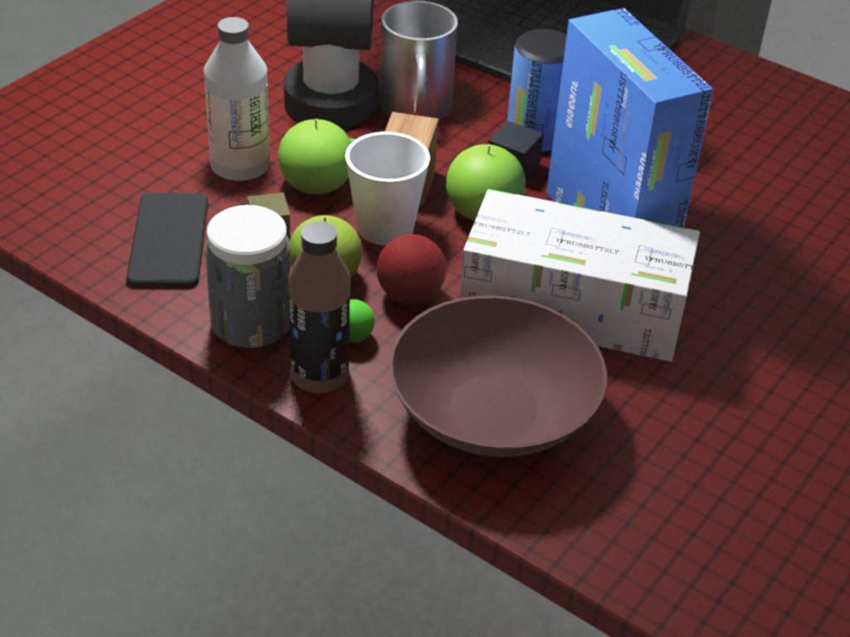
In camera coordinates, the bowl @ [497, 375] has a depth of 1.28 m.
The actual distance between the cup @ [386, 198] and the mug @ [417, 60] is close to 0.22 m.
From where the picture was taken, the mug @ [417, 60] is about 1.51 m away.
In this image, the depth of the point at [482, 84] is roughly 1.65 m.
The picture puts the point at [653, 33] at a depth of 1.73 m.
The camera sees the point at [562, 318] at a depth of 1.27 m.
